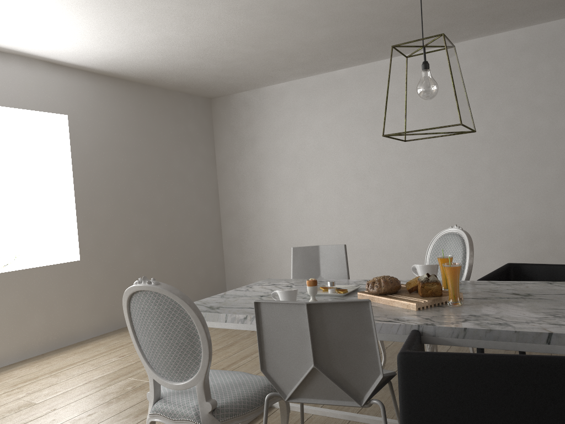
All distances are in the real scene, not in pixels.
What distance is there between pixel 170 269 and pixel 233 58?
2255 millimetres

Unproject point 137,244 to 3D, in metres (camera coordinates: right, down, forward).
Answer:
(-1.43, 0.32, 4.81)

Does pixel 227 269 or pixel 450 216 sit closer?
pixel 450 216

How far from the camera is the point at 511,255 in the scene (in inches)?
171

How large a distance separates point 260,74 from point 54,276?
2730mm

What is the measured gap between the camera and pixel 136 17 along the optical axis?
333 cm

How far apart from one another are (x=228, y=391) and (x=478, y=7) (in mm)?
3318

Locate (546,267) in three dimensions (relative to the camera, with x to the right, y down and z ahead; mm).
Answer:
(1429, 300, 2649)

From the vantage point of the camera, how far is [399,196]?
15.8ft

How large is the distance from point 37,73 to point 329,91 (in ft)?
9.02

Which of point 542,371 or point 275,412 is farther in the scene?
point 275,412

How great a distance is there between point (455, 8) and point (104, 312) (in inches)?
152

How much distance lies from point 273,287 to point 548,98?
304 cm

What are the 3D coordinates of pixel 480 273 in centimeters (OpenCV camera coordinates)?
(181, 56, 448)

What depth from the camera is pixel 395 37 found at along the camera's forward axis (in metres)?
4.17

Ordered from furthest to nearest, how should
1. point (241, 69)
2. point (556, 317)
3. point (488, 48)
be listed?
1. point (241, 69)
2. point (488, 48)
3. point (556, 317)

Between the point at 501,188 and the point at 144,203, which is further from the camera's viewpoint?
the point at 144,203

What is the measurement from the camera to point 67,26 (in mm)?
3379

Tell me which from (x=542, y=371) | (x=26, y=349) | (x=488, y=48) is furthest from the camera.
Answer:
(x=488, y=48)

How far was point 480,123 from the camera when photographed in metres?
4.41

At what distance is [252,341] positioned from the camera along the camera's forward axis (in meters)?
3.75

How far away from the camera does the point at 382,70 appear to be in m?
4.84

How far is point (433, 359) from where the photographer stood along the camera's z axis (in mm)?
1328
